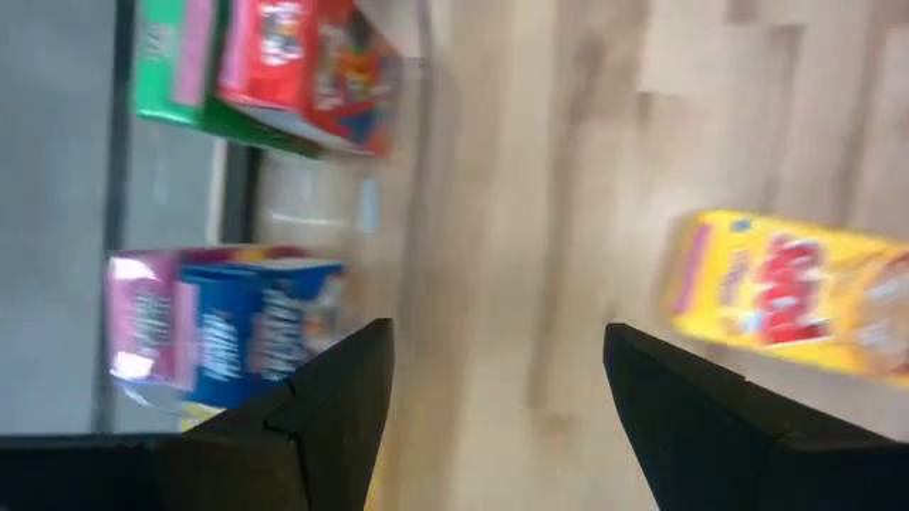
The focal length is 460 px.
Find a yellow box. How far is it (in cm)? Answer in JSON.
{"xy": [790, 288], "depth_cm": 24.6}
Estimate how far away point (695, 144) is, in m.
0.291
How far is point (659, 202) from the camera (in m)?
0.298
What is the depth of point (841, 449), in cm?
4.9
